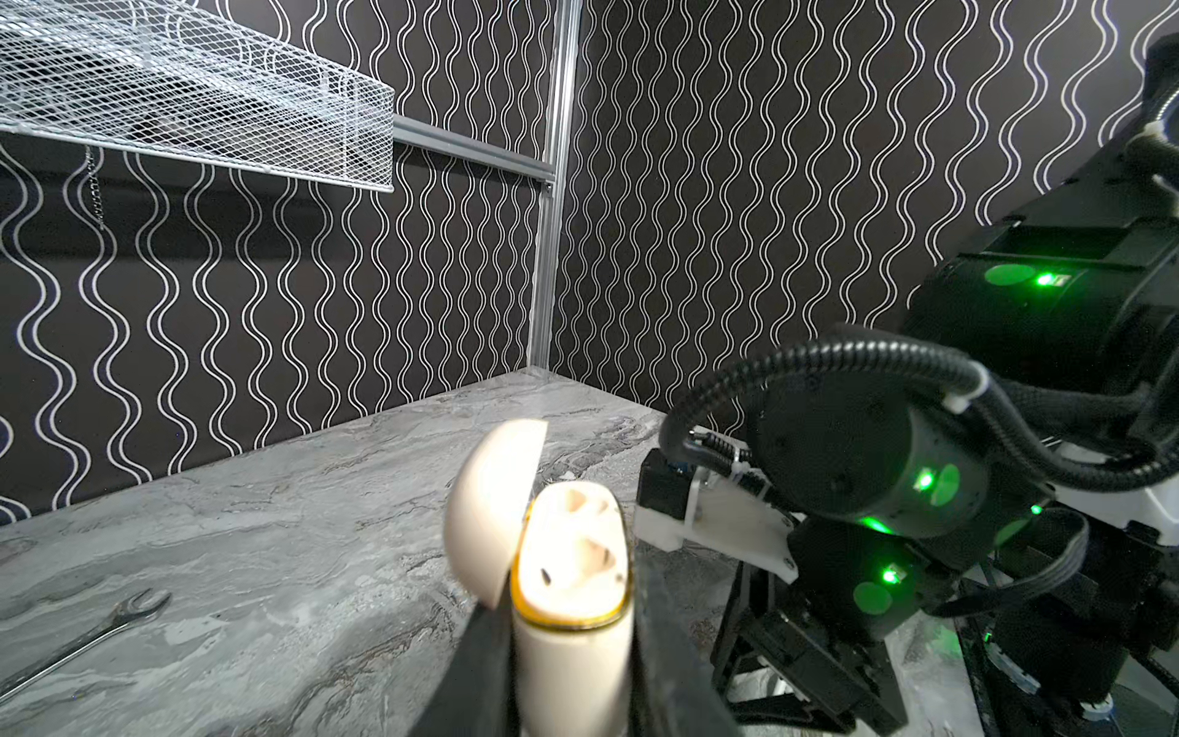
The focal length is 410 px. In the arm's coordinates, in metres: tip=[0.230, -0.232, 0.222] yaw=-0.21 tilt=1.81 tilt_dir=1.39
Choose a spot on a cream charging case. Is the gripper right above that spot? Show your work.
Cream charging case: at (570, 578)
Going straight down, the gripper lands: below the image
Error right in the image ≈ -0.003 m
Error up in the image ≈ -0.021 m (measured parallel to the ground, though from here the point appears above the landing spot)
Image right, in the arm's axes = (cos(yaw), sin(yaw)) = (cos(-0.21), sin(-0.21)) = (0.978, -0.208)
Image up, in the arm's axes = (-sin(yaw), cos(yaw)) = (0.208, 0.978)
Move = error right × image right + error up × image up = -0.003 × (0.978, -0.208) + (-0.021) × (0.208, 0.978) = (-0.007, -0.020) m
Target = tip + move = (0.230, -0.232) + (-0.007, -0.020) = (0.223, -0.252) m
Length of the move = √((-0.007)² + (-0.020)²) = 0.021 m
Lined up (within 0.02 m)? 0.021 ≥ 0.02, so no
